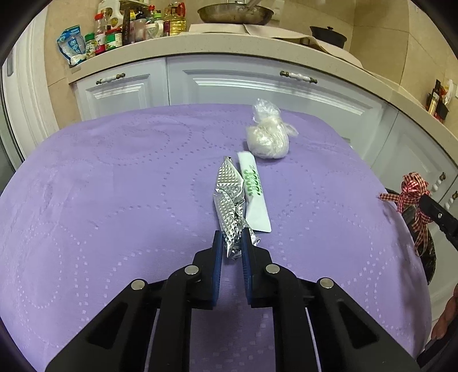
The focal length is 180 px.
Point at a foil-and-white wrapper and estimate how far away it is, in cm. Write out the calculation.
Position in the image: (228, 195)
Opposite edges: (216, 209), (243, 206)
Size in the image = sqrt((243 - 216)^2 + (209 - 206)^2) = 27 px
True size ≈ 2.2 cm
Depth = focal length * true size / size in the image = 180 * 2.2 / 27 = 14.7 cm
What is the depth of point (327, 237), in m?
0.143
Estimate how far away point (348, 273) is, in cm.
11.7
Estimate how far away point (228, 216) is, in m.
0.131
